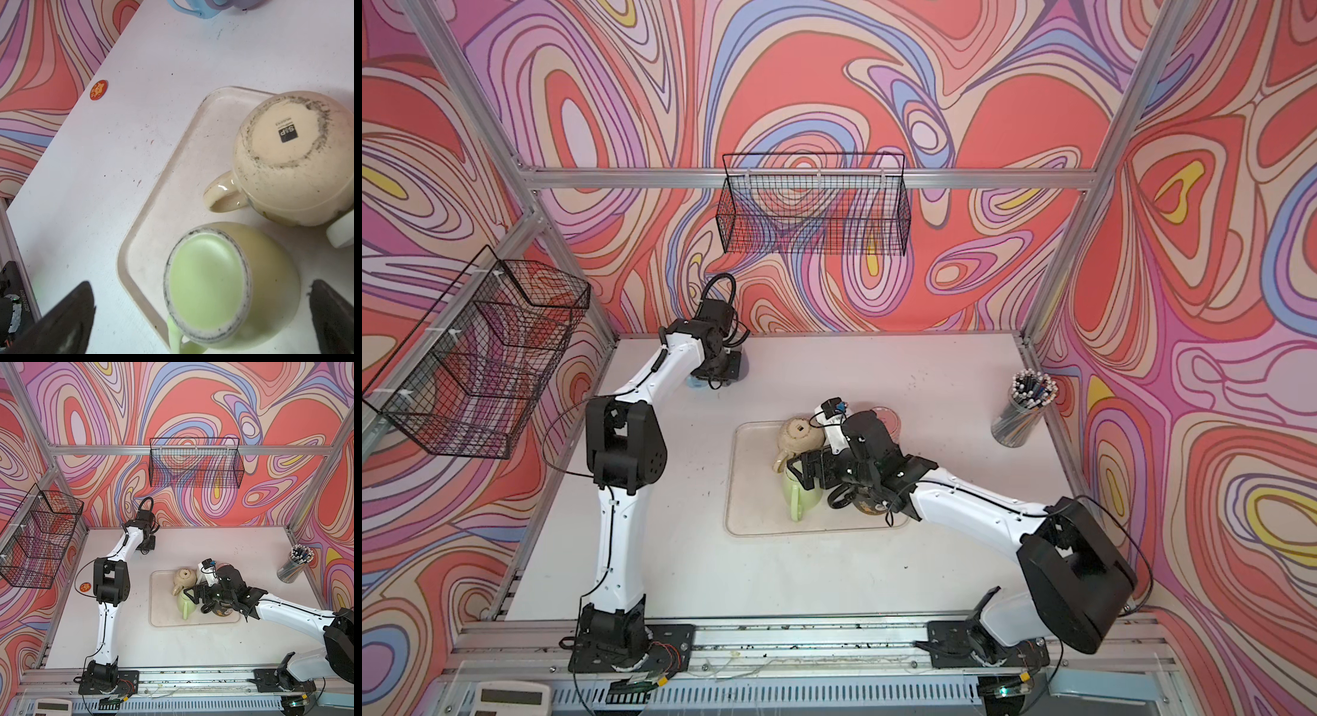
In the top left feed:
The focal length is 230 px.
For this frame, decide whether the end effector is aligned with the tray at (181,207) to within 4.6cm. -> No.
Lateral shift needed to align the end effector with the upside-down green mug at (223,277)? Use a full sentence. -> The sideways correction needed to align the end effector with the upside-down green mug at (223,277) is 1.6cm to the right.
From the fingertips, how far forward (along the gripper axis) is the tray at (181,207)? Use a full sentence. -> The approach-axis offset between the TCP and the tray at (181,207) is 16.7cm.
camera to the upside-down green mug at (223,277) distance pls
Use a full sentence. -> The camera sees the upside-down green mug at (223,277) at a depth of 12.7cm.
